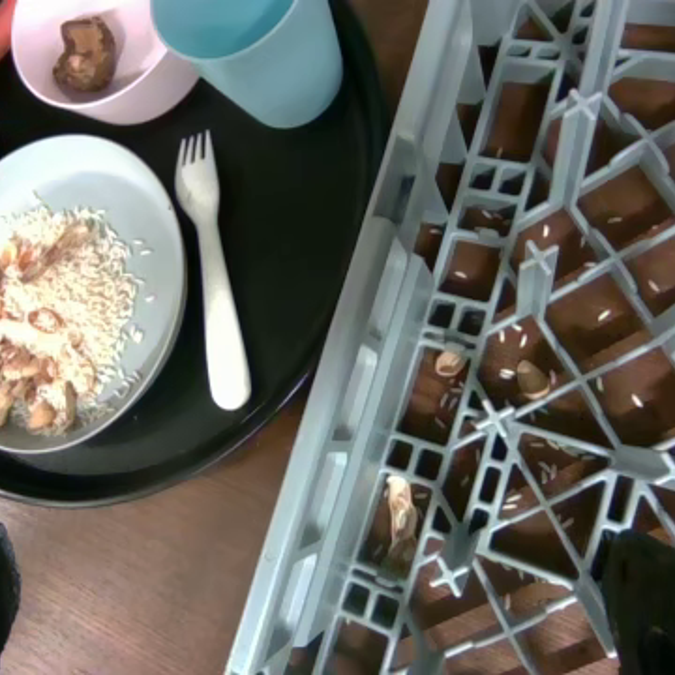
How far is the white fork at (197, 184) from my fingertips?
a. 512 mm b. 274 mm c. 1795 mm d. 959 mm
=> b
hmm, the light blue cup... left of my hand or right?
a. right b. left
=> b
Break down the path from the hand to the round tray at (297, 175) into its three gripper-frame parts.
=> left 5 mm, up 14 mm, forward 263 mm
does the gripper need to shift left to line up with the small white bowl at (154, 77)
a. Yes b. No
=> a
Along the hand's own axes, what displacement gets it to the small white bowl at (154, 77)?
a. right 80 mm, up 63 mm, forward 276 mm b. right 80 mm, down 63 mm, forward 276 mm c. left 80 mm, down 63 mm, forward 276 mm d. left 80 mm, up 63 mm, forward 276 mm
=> d
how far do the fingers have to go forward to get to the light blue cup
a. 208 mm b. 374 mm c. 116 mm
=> a
